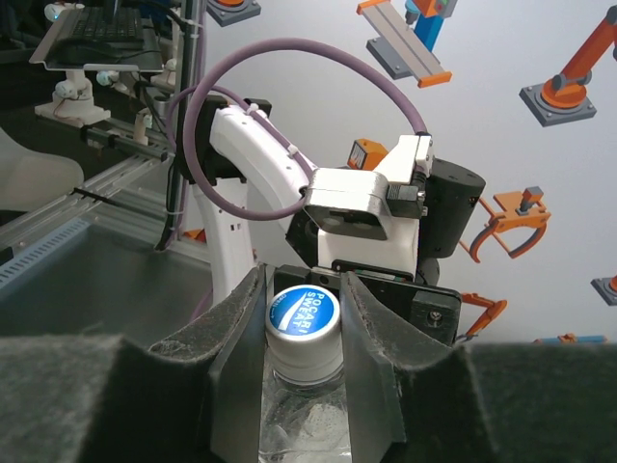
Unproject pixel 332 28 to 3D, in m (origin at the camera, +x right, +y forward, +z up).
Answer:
(0.036, 0.627, 0.335)

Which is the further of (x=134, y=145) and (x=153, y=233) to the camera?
(x=134, y=145)

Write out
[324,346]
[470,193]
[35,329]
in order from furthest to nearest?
[35,329] > [470,193] > [324,346]

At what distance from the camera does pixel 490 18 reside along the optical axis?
57.7 cm

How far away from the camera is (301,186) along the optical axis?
355mm

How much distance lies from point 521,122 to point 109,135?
3.698ft

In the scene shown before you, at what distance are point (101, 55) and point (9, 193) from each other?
4.062ft

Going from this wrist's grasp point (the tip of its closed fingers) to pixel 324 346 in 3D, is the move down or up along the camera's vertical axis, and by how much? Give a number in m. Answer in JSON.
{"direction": "down", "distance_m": 0.020}

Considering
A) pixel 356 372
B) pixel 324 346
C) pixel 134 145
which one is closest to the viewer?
pixel 356 372

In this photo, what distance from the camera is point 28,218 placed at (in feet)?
2.631

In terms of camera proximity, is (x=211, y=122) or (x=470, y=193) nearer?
(x=470, y=193)

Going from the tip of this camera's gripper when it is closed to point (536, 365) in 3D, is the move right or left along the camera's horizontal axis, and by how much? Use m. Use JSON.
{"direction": "right", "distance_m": 0.022}

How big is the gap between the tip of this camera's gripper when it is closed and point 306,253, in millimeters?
192

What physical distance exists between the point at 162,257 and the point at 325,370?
0.756m

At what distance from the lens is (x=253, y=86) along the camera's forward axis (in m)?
0.702

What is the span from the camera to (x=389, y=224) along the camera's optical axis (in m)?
0.203

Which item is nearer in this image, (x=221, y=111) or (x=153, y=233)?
(x=221, y=111)

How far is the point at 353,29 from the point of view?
2.039ft

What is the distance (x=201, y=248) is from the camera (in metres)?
0.869

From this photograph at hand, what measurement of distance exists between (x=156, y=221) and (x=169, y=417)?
93.7cm

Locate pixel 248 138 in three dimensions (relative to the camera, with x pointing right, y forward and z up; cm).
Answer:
(-6.7, 40.8, 9.8)

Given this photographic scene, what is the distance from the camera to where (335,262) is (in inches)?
9.04

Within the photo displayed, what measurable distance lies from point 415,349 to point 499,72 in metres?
0.668

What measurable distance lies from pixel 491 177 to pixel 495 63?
198 millimetres

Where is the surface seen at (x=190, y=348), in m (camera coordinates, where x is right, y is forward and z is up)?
(-0.024, 0.074, -0.023)

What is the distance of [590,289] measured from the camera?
0.763 metres

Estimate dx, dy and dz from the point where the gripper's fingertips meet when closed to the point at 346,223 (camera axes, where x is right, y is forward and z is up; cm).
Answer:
(2.1, 5.4, 2.3)
